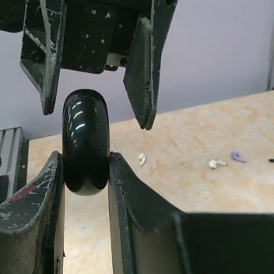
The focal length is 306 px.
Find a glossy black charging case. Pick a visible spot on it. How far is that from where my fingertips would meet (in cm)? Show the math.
Where the fingertips would meet: at (92, 158), depth ≈ 14.9 cm
Glossy black charging case: at (86, 138), depth ≈ 12.1 cm
Ahead = object depth - fingertip depth = 12.1 - 14.9 = -2.8 cm
Right of the fingertips ≈ -0.2 cm
Down from the fingertips ≈ -1.1 cm
Distance = √(ahead² + right² + down²) = √((-2.8)² + (-0.2)² + (-1.1)²) = 3.0 cm
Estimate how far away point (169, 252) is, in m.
0.044
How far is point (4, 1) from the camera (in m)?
0.286
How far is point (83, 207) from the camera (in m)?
0.538
